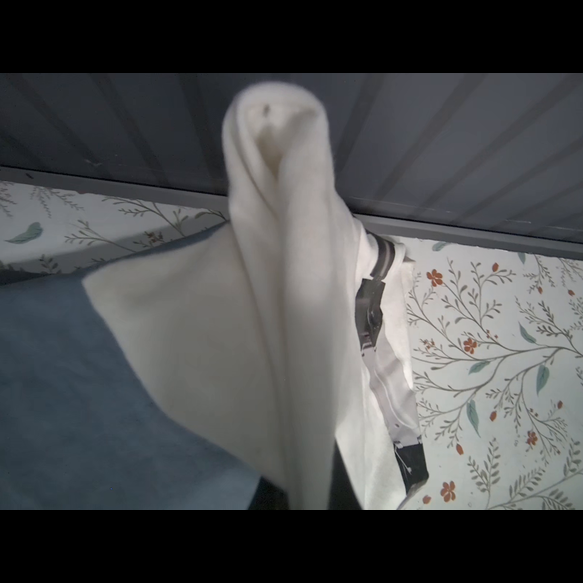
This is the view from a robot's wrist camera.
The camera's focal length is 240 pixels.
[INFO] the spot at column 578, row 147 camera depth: 17.8 cm
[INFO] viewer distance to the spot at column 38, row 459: 17.2 cm
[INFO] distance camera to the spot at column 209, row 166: 23.5 cm
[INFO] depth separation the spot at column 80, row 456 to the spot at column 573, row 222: 10.0 cm
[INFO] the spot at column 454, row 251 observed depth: 27.0 cm
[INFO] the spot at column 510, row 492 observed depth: 23.0 cm
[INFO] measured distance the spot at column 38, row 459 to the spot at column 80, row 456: 2.5 cm
